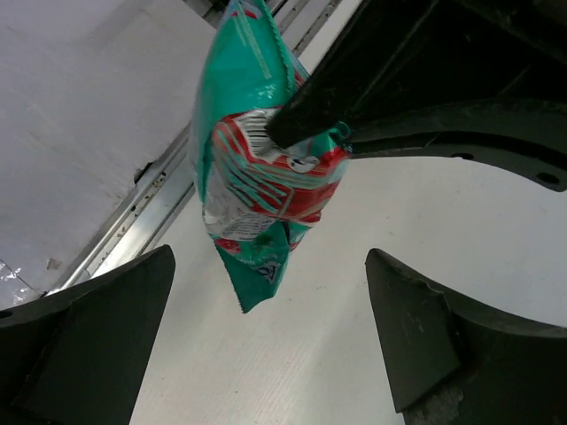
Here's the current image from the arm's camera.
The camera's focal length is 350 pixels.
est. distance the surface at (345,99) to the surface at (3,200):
269mm
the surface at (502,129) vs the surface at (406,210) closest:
the surface at (502,129)
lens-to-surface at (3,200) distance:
261mm
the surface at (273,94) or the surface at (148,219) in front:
the surface at (273,94)
